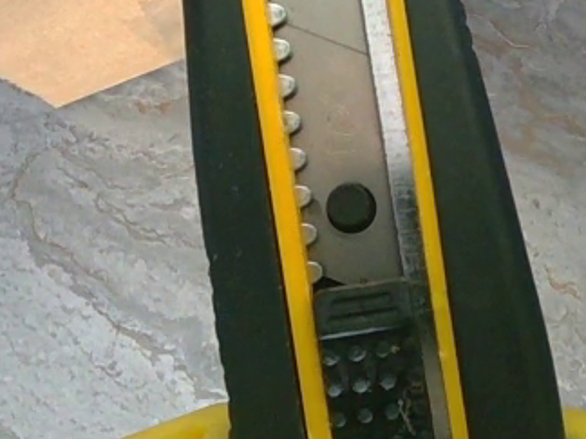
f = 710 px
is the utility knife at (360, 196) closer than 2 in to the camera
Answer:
Nope.
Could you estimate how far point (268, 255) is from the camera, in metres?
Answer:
0.076 m.
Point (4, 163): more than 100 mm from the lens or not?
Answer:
Yep.
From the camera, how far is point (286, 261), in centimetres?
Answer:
7.7 cm.
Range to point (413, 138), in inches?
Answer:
3.0 in.
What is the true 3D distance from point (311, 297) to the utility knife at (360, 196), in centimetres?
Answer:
1.2 cm.
